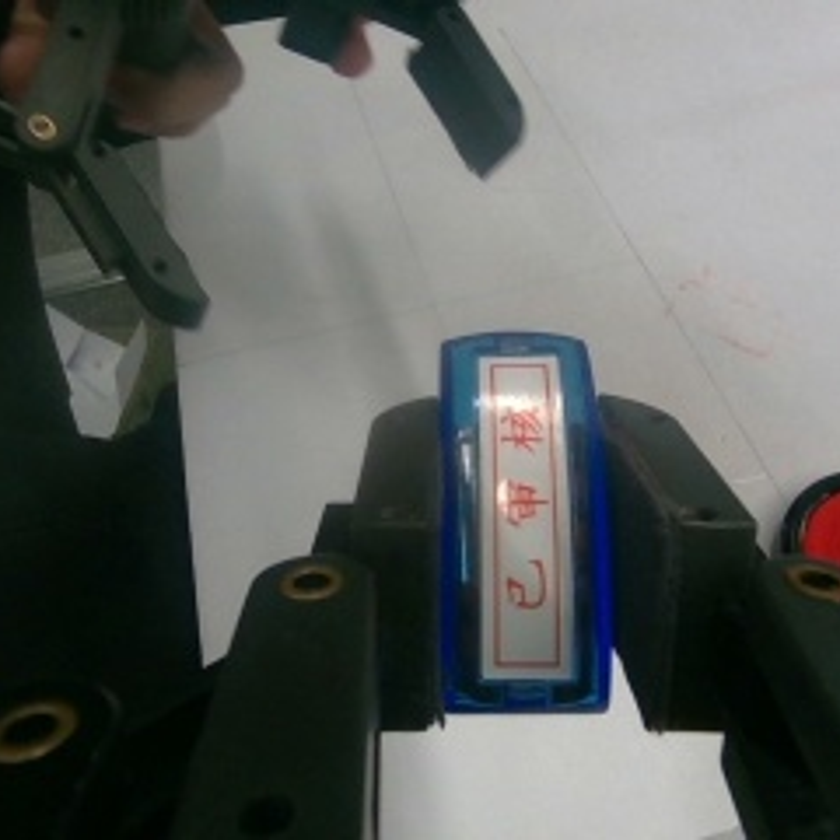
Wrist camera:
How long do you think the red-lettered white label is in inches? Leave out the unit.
1.6
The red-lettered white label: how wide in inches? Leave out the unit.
0.4
